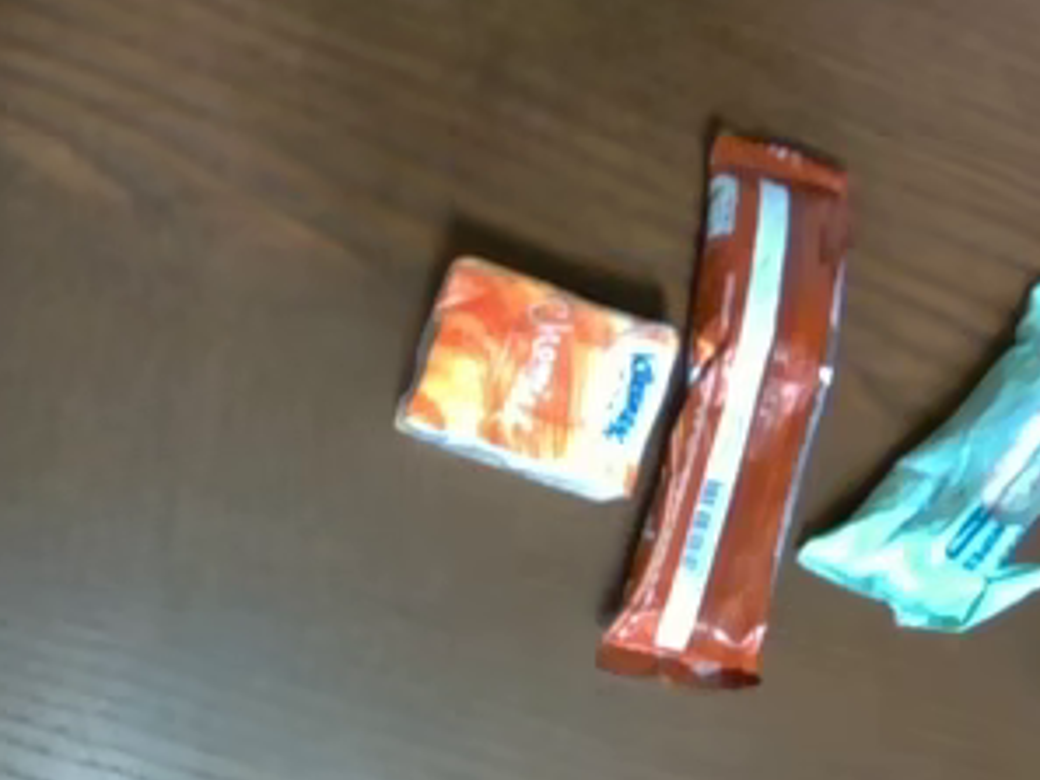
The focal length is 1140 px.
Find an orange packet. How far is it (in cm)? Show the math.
Pixel: (544, 369)
Opposite edges: (426, 341), (657, 422)
Span in pixels = sqrt((657 - 426)^2 + (422 - 341)^2) = 245 px
Real span ≈ 7.3 cm
Depth = focal length * real span / span in pixels = 1140 * 7.3 / 245 = 34.0 cm
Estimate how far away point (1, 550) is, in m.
0.347
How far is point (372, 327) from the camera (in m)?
0.357
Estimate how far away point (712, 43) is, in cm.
36.6
